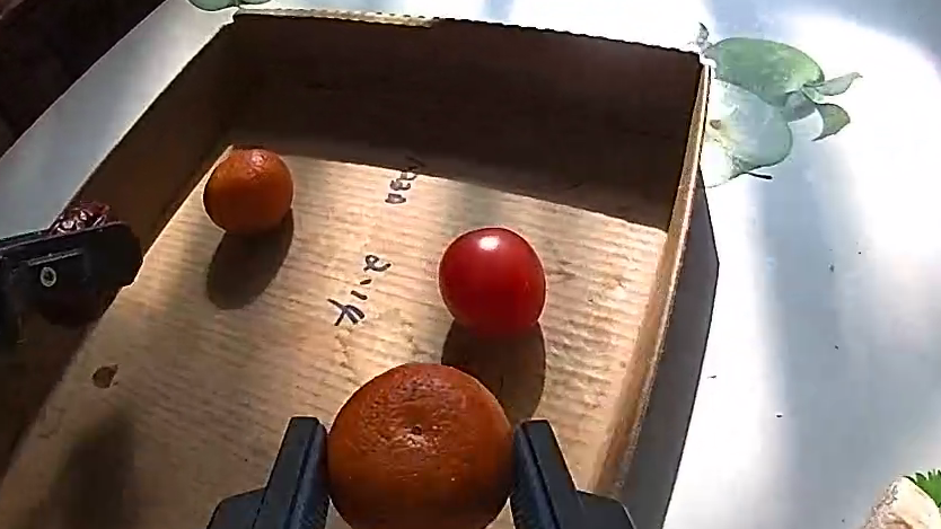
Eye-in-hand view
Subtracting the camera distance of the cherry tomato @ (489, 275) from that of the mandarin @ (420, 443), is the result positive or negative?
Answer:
negative
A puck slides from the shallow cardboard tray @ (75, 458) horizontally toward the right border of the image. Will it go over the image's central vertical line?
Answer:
yes
